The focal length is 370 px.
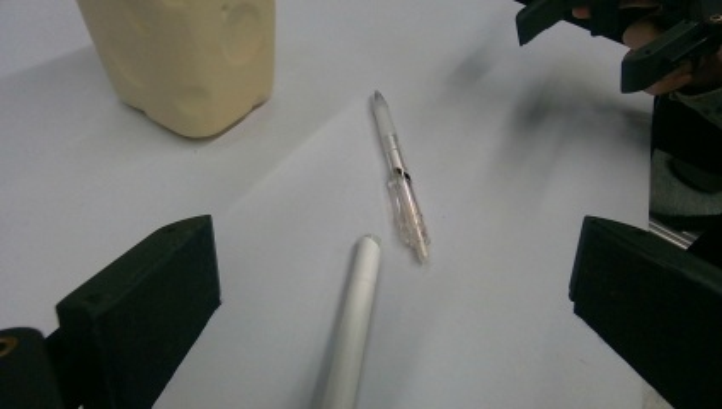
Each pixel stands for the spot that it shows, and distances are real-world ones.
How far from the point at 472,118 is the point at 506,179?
67 mm

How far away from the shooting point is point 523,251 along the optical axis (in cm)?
23.4

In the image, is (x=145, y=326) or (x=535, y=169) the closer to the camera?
(x=145, y=326)

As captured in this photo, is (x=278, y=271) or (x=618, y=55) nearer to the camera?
(x=278, y=271)

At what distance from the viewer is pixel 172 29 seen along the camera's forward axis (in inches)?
6.76

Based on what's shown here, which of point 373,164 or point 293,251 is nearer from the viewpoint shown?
point 293,251

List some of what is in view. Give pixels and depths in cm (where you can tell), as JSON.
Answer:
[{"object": "holder", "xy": [183, 58], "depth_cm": 18.4}, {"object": "white pen", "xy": [355, 314], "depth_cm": 17.7}, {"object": "clear pen", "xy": [401, 174]}]

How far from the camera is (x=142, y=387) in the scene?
0.063 metres

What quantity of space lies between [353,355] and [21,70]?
0.924ft

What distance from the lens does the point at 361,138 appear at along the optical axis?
0.268 meters

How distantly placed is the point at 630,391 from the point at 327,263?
6.75 inches

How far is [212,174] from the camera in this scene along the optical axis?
22.3 cm

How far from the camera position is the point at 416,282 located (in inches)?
8.13

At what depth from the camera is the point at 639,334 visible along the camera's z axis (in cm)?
7.1

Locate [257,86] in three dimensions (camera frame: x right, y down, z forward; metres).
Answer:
(-0.068, -0.078, 0.244)

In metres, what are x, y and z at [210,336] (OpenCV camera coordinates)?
(-0.069, 0.060, 0.169)

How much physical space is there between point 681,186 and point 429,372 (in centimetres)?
163.0

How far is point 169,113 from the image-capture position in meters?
0.214
